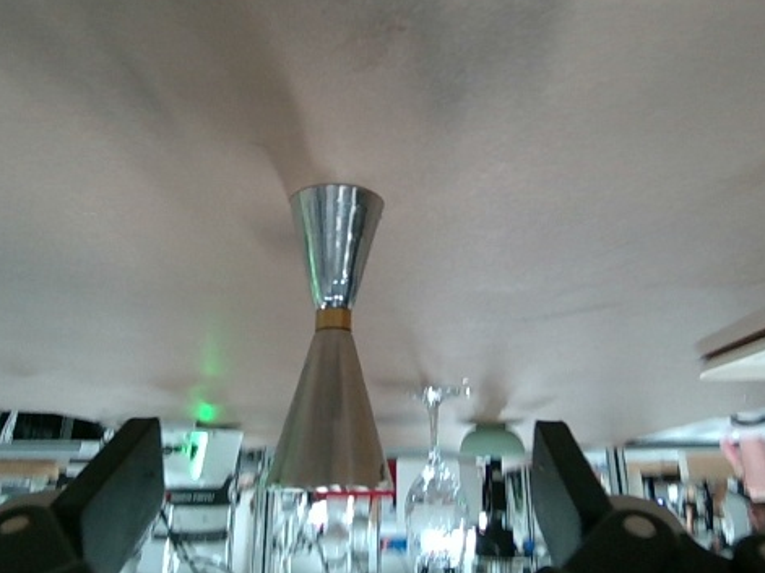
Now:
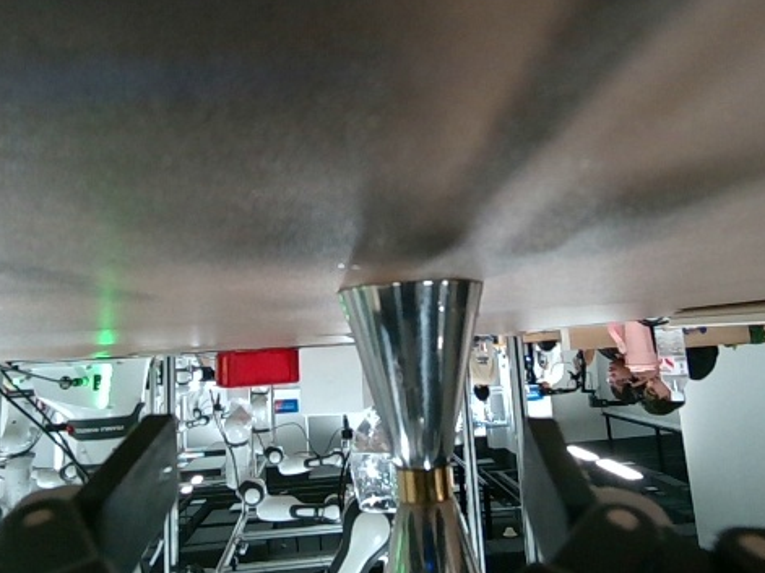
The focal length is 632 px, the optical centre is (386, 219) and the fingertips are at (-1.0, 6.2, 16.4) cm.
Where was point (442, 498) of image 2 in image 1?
[340, 328]
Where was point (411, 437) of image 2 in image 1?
[321, 287]
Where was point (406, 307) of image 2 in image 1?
[319, 194]
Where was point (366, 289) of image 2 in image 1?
[303, 192]
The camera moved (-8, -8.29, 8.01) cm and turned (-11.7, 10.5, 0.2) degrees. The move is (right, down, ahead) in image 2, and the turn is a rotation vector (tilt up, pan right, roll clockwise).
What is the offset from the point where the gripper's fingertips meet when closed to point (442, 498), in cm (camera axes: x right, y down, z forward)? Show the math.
Same point in image 1: (340, 328)
Lens distortion: small
Without the rotation = (340, 328) rotated by (11.7, -10.5, -0.2) degrees = (222, 199)
Shift in y = 199 - 498 = -299 px
Pixels from centre = 199 - 219 = -20 px
Depth = (focal length × move down - pixels from centre × move ahead) / shift = (632 × (-8.29) - (-20) × 8.01) / (-299) = (-5239.28 - (-160.2)) / (-299) = -5079.08 / (-299) = 17.0 cm
Right of the camera = (x - centre x) × depth / focal length = (442 - 386) × 17.0 / 632 = 1.5 cm
Down from the camera = (y - centre y) × depth / focal length = (498 - 219) × 17.0 / 632 = 7.5 cm
Offset = (right, down, depth) - fingertips = (1.5, 7.5, 17.0) - (-1.0, 6.2, 16.4) = (2.5, 1.3, 0.6) cm
If I closed now, would that point be between the fingertips? maybe
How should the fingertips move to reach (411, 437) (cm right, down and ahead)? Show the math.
Same point in image 1: (321, 287)
Lens distortion: small
Without the rotation = (321, 287) rotated by (11.7, -10.5, -0.2) degrees = (200, 158)
Shift in y = 158 - 437 = -279 px
Pixels from centre = 158 - 219 = -61 px
Depth = (focal length × move down - pixels from centre × move ahead) / shift = (632 × (-8.29) - (-61) × 8.01) / (-279) = (-5239.28 - (-488.61)) / (-279) = -4750.67 / (-279) = 17.0 cm
Right of the camera = (x - centre x) × depth / focal length = (411 - 386) × 17.0 / 632 = 0.7 cm
Down from the camera = (y - centre y) × depth / focal length = (437 - 219) × 17.0 / 632 = 5.9 cm
Offset = (right, down, depth) - fingertips = (0.7, 5.9, 17.0) - (-1.0, 6.2, 16.4) = (1.7, -0.3, 0.6) cm
If I closed now, would that point be between the fingertips? maybe
